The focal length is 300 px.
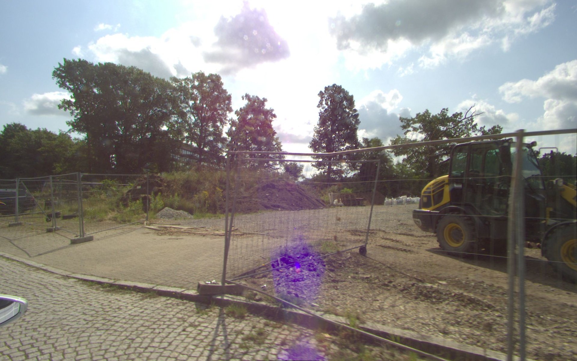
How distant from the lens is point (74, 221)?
13.0m

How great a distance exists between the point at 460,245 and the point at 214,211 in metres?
13.9

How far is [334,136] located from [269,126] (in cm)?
1525

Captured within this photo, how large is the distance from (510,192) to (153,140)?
214 ft

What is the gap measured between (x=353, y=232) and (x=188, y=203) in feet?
36.2

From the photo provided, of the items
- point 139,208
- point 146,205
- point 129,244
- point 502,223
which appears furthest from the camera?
point 146,205

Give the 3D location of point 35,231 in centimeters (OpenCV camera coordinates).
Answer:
(-856, 148, 995)

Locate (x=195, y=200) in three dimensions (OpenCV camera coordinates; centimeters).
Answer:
(-570, 86, 1794)

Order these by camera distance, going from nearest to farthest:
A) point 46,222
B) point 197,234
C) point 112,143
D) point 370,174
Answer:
point 197,234
point 46,222
point 370,174
point 112,143

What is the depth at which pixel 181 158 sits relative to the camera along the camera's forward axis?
64.7 meters

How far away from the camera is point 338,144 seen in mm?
61318

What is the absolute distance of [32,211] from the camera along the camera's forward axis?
1786 centimetres

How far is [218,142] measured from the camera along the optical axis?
64.9 meters

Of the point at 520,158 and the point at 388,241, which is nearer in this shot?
the point at 520,158

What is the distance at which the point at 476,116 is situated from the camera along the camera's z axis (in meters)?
53.9

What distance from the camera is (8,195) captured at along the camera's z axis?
15.2 meters

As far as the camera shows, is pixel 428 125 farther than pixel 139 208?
Yes

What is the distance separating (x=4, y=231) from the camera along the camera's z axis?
10452mm

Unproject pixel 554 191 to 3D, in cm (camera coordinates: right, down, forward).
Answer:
(495, 9, 551)

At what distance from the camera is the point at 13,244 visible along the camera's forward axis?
8.20 metres

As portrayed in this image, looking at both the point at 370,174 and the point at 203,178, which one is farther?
the point at 370,174

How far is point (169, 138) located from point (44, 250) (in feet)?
209

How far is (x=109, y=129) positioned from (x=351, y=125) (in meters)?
48.6
